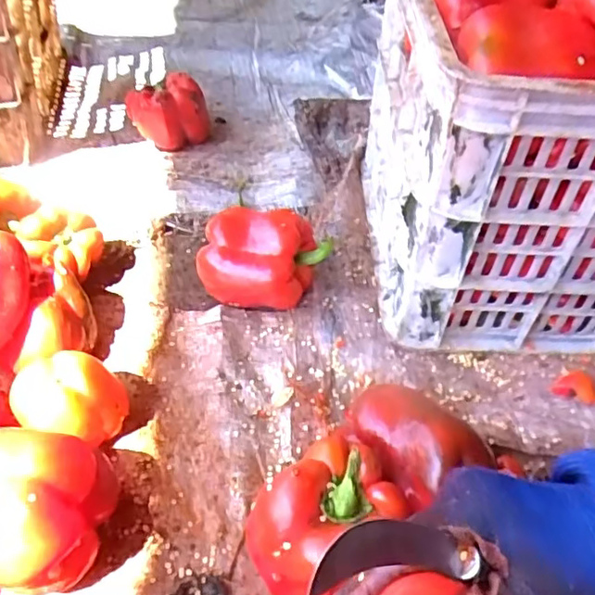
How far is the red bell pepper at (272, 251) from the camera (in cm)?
59.8
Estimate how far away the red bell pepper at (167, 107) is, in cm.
80.7
